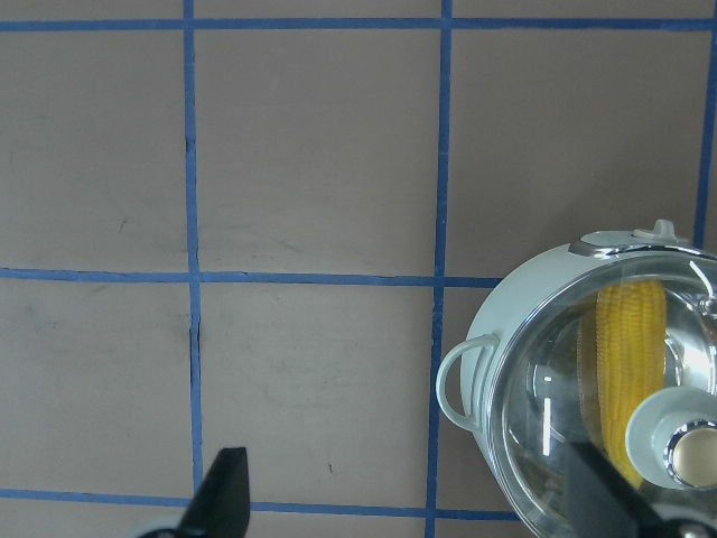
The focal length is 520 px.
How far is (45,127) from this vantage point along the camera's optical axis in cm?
50.1

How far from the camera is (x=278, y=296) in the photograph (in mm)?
508

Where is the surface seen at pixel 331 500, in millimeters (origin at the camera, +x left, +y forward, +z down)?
(33, 526, 236)

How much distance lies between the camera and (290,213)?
0.50 meters

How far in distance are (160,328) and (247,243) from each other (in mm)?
123

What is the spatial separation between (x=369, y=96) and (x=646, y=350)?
0.32 metres

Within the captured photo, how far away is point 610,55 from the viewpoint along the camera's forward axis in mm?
471

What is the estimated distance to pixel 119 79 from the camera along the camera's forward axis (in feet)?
1.62

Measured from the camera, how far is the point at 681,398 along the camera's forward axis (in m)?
0.33

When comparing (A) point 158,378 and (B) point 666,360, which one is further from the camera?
(A) point 158,378

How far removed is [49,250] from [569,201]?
0.51 meters

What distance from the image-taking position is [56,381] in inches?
20.75

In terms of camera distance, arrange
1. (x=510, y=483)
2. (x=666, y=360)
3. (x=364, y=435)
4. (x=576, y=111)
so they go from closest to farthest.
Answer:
1. (x=510, y=483)
2. (x=666, y=360)
3. (x=576, y=111)
4. (x=364, y=435)

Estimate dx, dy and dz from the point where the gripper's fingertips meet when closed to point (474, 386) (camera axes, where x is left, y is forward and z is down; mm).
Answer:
(-72, 232, 31)

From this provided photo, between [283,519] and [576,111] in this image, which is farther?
[283,519]

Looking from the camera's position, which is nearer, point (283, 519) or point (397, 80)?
point (397, 80)

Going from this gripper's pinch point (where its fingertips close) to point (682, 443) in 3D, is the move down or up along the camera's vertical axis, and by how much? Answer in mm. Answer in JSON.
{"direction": "down", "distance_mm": 47}

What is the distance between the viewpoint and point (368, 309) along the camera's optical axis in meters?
0.51

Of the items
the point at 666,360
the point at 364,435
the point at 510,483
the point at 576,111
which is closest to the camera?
the point at 510,483

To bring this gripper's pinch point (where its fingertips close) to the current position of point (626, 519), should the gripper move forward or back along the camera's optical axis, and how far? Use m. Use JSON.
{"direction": "back", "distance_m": 0.050}

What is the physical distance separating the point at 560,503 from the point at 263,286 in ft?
1.04

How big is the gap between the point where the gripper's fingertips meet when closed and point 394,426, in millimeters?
369

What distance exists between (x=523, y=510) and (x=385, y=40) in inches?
16.24

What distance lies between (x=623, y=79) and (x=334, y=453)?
17.72 inches

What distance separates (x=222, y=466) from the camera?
0.13m

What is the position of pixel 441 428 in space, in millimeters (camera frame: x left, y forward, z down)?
(-78, 513, 159)

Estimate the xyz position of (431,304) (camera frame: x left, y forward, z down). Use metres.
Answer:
(-0.066, 0.502, 0.035)
